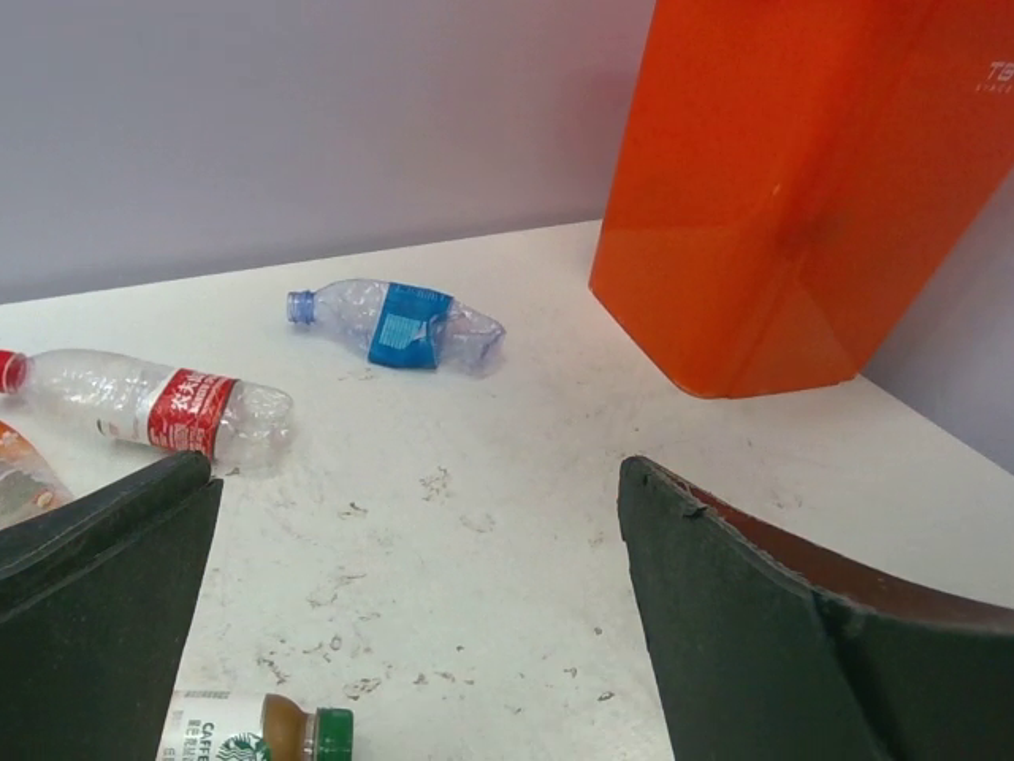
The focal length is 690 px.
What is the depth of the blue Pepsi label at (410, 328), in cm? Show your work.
True size ~ 5.7 cm
Opposite edges: (379, 321), (438, 335)
Size in the image = sqrt((438 - 379)**2 + (335 - 321)**2) = 61 px
Distance from the camera = focal length * true size / size in the image = 690 * 5.7 / 61 = 64.5 cm
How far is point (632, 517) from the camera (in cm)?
13.9
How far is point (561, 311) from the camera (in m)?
0.76
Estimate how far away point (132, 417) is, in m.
0.49
